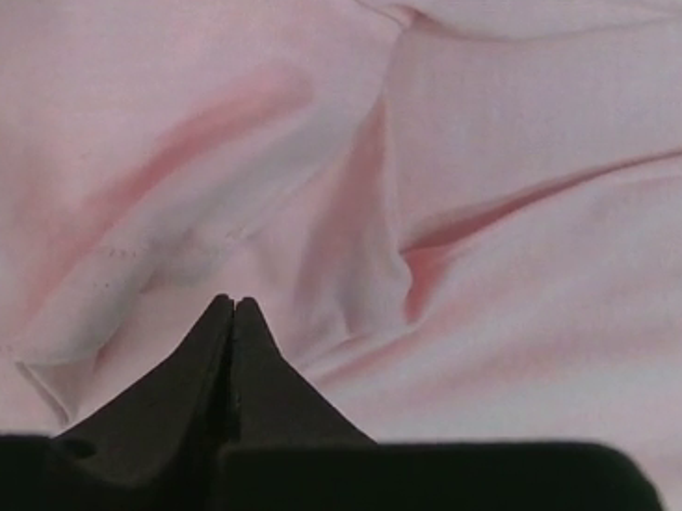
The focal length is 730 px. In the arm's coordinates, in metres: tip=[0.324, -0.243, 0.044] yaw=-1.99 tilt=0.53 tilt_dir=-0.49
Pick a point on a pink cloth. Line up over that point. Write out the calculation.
Pink cloth: at (458, 65)
Going straight down, the gripper lands at: (232, 263)
Gap right in the picture ~ 0.049 m
Gap up in the picture ~ 0.047 m
Picture right, in the arm's axes = (cos(yaw), sin(yaw)) = (cos(-1.99), sin(-1.99)) = (-0.407, -0.913)
Picture up, in the arm's axes = (-sin(yaw), cos(yaw)) = (0.913, -0.407)
Move = gap right * picture right + gap up * picture up = 0.049 * (-0.407, -0.913) + 0.047 * (0.913, -0.407) = (0.023, -0.064) m
New position = tip + move = (0.324, -0.243) + (0.023, -0.064) = (0.347, -0.307) m
Length of the move = sqrt(0.023**2 + (-0.064)**2) = 0.068 m
Lined up before moving (within 0.02 m)? 0.068 >= 0.02, so no
